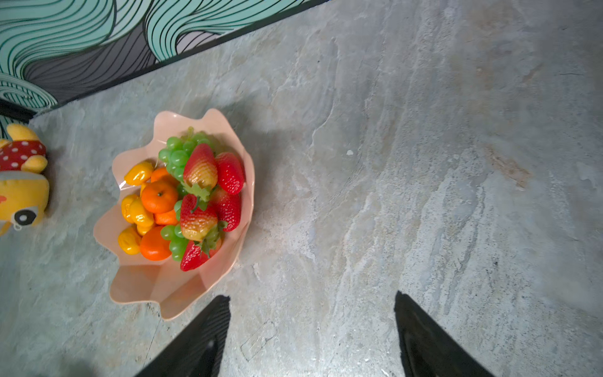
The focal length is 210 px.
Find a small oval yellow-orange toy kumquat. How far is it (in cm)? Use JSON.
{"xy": [128, 240], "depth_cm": 29.6}
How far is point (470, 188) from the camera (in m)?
0.236
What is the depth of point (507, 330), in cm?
20.3
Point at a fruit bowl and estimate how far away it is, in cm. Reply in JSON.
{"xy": [147, 280], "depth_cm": 28.7}
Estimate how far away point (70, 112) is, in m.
0.496
